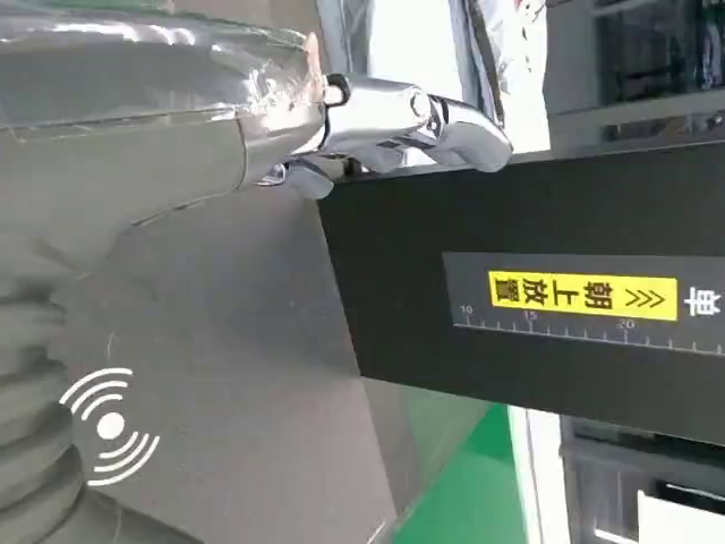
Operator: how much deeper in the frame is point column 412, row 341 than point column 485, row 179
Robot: 7.0 cm
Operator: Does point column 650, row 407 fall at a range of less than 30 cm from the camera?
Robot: yes
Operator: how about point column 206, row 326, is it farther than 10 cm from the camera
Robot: yes
